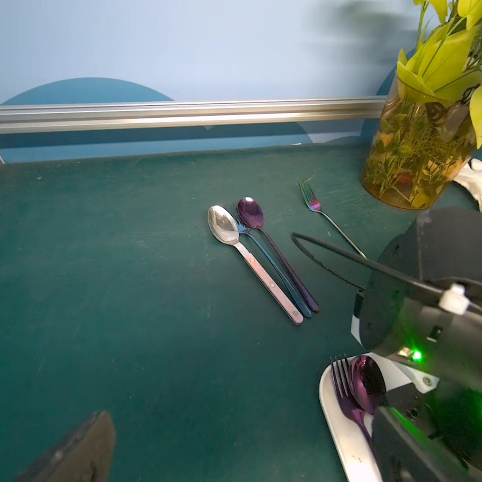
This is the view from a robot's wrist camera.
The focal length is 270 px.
Horizontally, the fork at [310, 199] is offset from the gripper to the right.
The remaining forward travel before the fingers are even with the silver spoon at [222, 223] is 306 mm.
The lateral shift required before the jaws line up with the silver spoon at [222, 223] is 30 mm to the left.
To be level with the fork at [310, 199], the gripper must still advance 387 mm.
